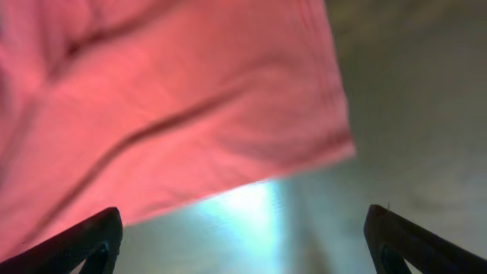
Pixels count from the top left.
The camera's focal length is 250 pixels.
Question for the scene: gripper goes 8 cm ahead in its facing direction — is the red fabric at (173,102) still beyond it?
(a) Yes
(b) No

(a) Yes

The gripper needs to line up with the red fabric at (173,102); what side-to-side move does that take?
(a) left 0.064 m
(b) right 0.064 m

(a) left 0.064 m

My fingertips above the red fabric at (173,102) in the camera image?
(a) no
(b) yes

(a) no

